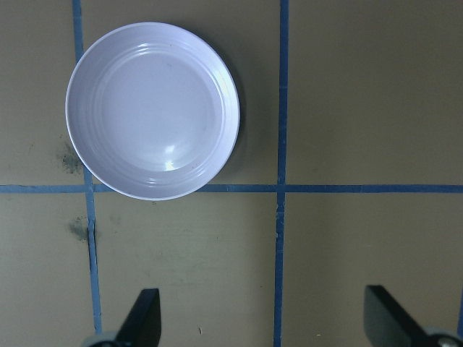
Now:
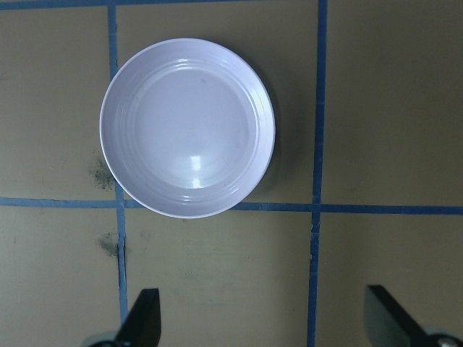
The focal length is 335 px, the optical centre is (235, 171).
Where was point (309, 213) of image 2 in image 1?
[275, 193]
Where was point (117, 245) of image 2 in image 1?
[87, 229]
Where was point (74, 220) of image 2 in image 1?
[42, 206]
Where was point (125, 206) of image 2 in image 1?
[94, 190]
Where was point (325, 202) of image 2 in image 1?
[289, 183]
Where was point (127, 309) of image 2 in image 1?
[99, 291]
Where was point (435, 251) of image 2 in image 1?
[392, 226]
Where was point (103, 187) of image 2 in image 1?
[71, 172]
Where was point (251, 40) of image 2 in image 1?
[216, 25]
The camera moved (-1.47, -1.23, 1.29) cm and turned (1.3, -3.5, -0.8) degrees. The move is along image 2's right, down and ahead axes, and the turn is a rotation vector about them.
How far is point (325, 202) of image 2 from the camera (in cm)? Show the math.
Same point in image 1: (289, 183)
Lens distortion: small
With the camera's turn undone = (289, 183) rotated by (-1.3, 3.5, 0.8) degrees = (310, 192)
Shift in x = 310 - 325 = -15 px
Pixels from centre = 310 - 235 = 75 px
Depth = (focal length × move right - pixels from centre × move ahead) / shift = (335 × (-1.47) - 75 × 1.29) / (-15) = (-492.45 - 96.75) / (-15) = -589.2 / (-15) = 39.3 cm
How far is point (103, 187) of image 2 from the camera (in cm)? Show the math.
Same point in image 1: (71, 172)
Lens distortion: small
With the camera's turn undone = (71, 172) rotated by (-1.3, 3.5, 0.8) degrees = (96, 177)
Shift in y = 177 - 187 = -10 px
Pixels from centre = 177 - 171 = 6 px
Depth = (focal length × move down - pixels from centre × move ahead) / shift = (335 × (-1.23) - 6 × 1.29) / (-10) = (-412.05 - 7.74) / (-10) = -419.79 / (-10) = 42.0 cm
